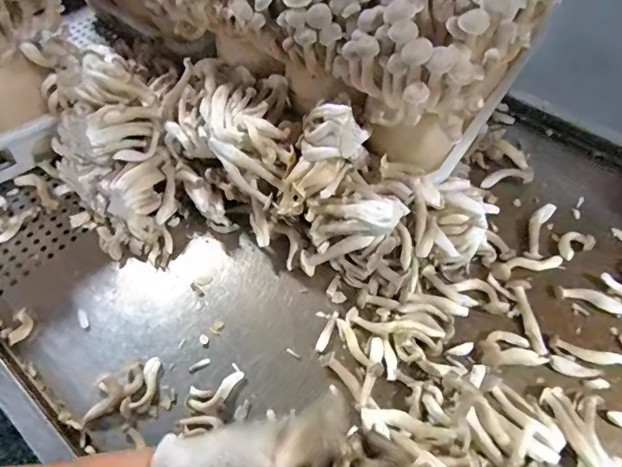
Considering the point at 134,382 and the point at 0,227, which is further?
the point at 0,227

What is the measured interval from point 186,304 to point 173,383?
11.0 cm

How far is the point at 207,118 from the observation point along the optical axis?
2.060ft

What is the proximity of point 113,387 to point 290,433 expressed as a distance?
28.2 cm

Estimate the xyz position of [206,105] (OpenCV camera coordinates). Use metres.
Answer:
(-0.150, -0.184, 0.633)

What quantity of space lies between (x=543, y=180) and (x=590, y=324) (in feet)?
0.815

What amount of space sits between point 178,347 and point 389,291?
292 mm

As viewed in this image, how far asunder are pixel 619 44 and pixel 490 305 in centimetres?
54.7

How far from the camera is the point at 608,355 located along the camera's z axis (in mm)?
567

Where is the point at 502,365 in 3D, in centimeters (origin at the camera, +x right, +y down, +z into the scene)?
(24.0, 16.6, 55.3)

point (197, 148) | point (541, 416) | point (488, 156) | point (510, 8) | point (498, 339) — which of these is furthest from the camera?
point (488, 156)

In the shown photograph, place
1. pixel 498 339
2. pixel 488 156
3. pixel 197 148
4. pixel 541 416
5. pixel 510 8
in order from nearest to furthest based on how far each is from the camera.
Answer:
pixel 510 8 < pixel 541 416 < pixel 498 339 < pixel 197 148 < pixel 488 156

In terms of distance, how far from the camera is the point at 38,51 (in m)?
0.657

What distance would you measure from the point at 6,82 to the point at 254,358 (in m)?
0.554

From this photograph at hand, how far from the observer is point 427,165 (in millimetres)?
629

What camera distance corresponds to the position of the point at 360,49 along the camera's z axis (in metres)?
0.471

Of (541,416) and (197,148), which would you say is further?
(197,148)

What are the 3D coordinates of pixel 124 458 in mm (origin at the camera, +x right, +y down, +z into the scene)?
(-140, 169, 332)

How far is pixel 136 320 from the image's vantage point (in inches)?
24.03

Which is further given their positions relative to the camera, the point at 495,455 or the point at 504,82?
the point at 504,82

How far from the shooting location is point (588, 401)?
1.726ft

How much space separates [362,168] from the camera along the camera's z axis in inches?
24.65

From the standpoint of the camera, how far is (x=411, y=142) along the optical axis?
1.963ft
